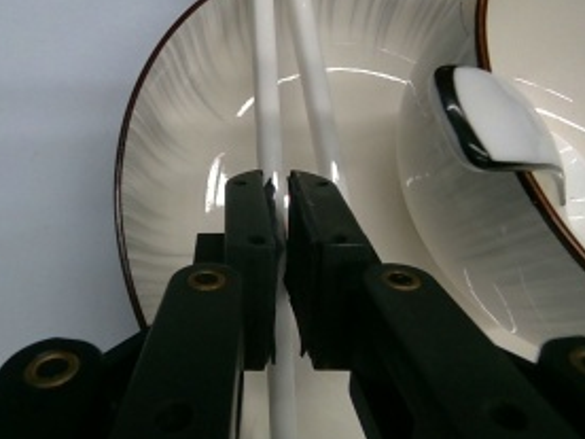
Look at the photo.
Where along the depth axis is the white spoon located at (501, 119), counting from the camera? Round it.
0.07 meters.

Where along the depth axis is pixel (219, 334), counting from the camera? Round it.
0.06 meters.

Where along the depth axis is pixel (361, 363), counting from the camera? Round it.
0.08 meters.

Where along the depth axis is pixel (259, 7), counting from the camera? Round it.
0.12 meters.

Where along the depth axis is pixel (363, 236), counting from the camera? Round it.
0.08 meters.

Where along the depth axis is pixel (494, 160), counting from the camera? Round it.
0.07 meters.

